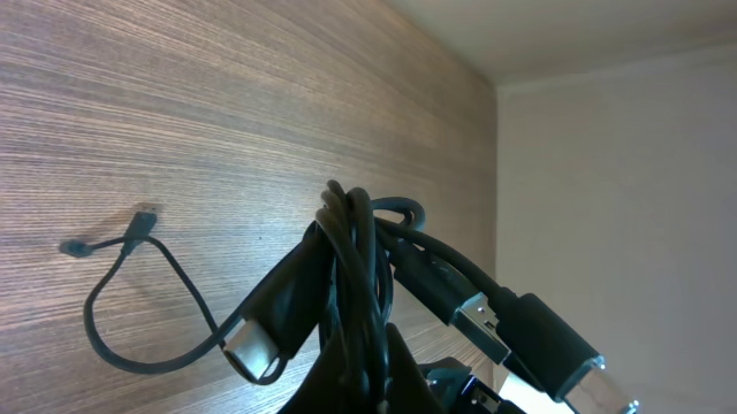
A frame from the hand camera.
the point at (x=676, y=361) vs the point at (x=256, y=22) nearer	the point at (x=256, y=22)
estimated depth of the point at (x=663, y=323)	0.706 m
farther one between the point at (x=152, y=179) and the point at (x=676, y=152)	the point at (x=676, y=152)
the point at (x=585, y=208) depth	0.794 m
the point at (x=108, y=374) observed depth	0.273 m
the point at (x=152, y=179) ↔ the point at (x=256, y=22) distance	0.189 m
